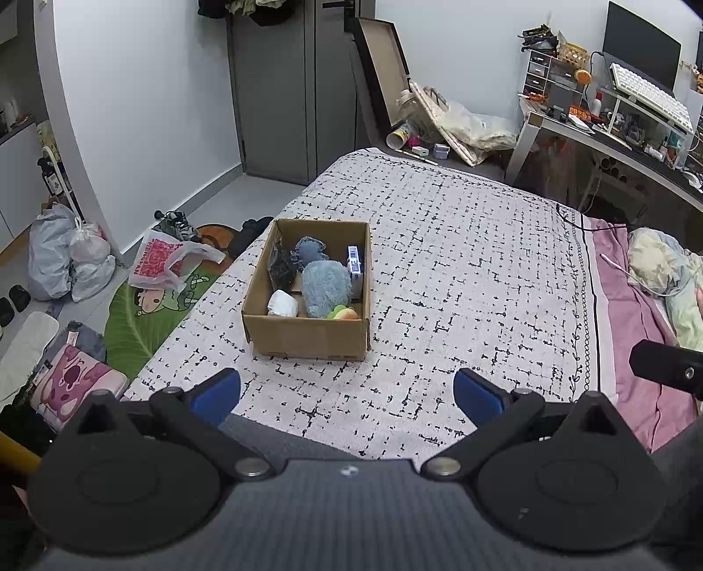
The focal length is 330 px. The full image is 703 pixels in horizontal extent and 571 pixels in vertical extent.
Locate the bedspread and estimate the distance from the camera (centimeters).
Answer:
[461, 272], 54.7 centimeters

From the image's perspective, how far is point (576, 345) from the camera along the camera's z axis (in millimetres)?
440

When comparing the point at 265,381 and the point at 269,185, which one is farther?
the point at 269,185

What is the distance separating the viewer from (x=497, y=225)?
65.4cm

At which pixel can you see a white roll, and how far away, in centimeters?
(283, 304), 46.1 centimeters

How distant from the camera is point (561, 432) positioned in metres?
0.06

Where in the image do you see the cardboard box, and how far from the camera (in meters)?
[307, 338], 0.399 meters

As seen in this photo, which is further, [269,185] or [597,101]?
[269,185]

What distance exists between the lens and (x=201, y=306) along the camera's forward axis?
0.49 meters

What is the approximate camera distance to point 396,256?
1.897 ft

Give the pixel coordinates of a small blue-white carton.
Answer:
(353, 264)

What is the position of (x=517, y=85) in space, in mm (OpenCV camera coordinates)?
(633, -772, 919)

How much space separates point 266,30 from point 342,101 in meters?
0.53

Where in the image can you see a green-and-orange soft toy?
(344, 313)

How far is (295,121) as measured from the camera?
144.5 centimetres

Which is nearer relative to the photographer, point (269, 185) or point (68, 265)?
point (68, 265)

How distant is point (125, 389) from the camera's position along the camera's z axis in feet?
2.54

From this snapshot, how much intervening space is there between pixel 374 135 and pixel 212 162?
0.99 metres

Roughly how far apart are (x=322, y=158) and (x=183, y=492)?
1.65 metres

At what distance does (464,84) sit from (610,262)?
2.849 feet

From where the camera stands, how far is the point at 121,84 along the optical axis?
0.84 metres

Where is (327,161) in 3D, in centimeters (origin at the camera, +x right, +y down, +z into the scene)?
(-10.5, -65.1, 153.9)

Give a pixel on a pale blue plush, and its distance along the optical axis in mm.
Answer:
(326,288), 442 mm
